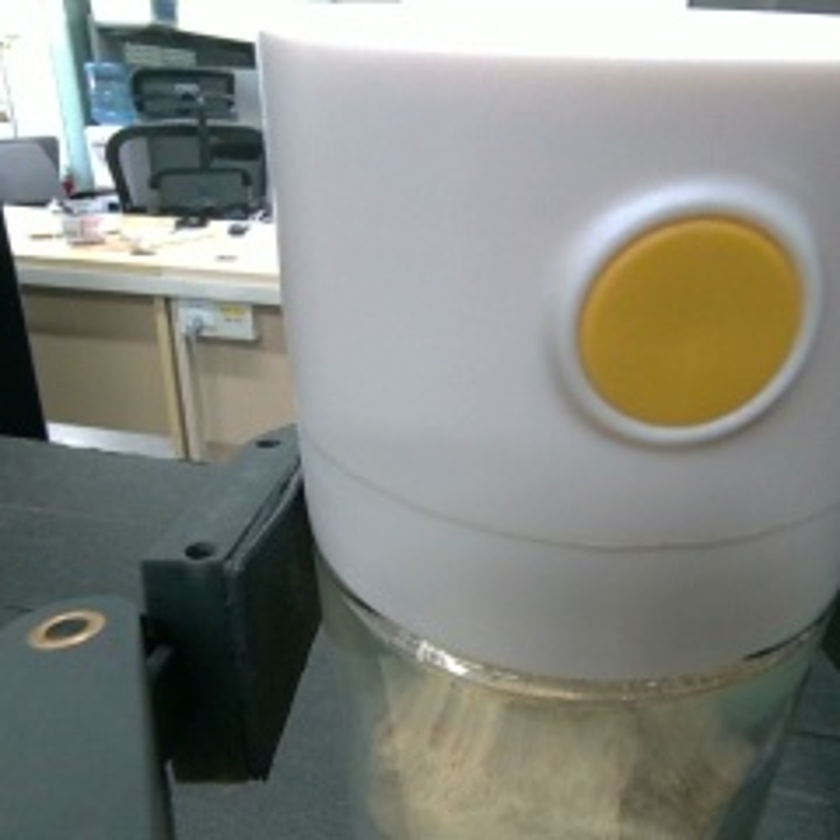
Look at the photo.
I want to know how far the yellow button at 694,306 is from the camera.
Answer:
4.9 cm
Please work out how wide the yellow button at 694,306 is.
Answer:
1.5 cm
